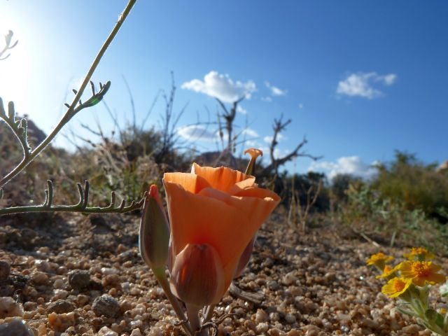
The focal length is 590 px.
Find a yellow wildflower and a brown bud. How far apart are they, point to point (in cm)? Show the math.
Yellow wildflower: at (421, 272), depth ≈ 23.7 cm
Brown bud: at (197, 275), depth ≈ 15.1 cm
Difference across the image ≈ 8.7 cm
Depth difference = 23.7 - 15.1 = 8.6 cm
Straight-line distance = √(difference across the image² + depth difference²) = √(8.7² + 8.6²) = 12.2 cm
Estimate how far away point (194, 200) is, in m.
0.147
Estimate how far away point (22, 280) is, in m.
0.239
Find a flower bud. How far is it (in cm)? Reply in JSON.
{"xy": [154, 232], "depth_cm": 16.1}
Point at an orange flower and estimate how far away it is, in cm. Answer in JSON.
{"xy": [215, 217], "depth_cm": 14.8}
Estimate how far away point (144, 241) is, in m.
0.162
